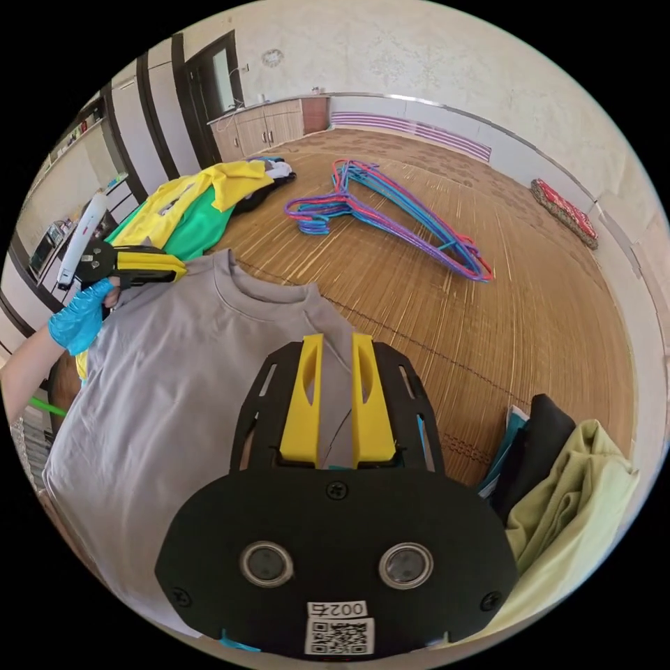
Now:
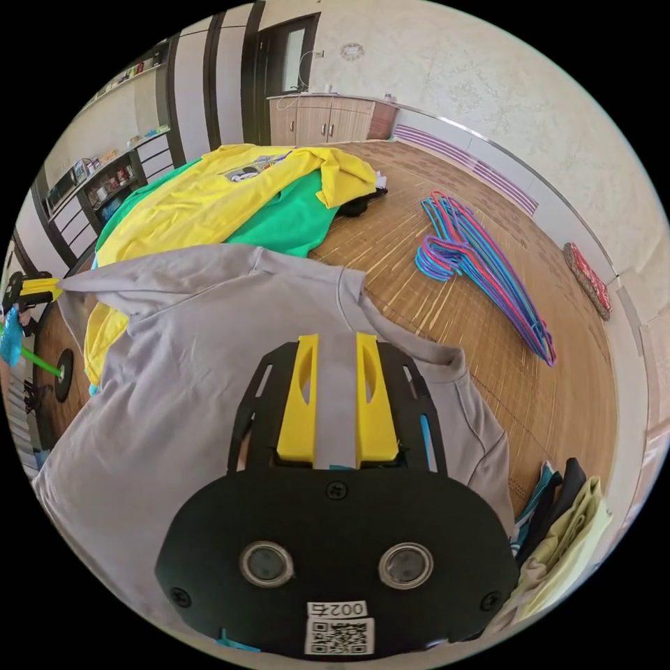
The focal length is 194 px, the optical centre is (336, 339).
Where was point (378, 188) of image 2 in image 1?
[277, 178]
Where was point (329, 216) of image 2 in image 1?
[225, 217]
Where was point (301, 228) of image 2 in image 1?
[200, 235]
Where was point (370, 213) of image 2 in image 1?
[269, 202]
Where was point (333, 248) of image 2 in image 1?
[227, 241]
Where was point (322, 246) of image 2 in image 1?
[219, 243]
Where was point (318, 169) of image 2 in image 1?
[211, 184]
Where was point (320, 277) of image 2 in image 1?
[205, 266]
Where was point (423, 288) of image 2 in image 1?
[301, 246]
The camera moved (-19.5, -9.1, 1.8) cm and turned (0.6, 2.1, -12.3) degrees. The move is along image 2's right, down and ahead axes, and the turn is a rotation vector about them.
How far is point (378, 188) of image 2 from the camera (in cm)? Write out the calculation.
Match in image 1: (277, 178)
Lens distortion: too large to triangulate
Depth by eye ≈ 42.1 cm
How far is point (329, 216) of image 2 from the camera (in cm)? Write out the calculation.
Match in image 1: (225, 217)
Lens distortion: too large to triangulate
Depth by eye ≈ 33.3 cm
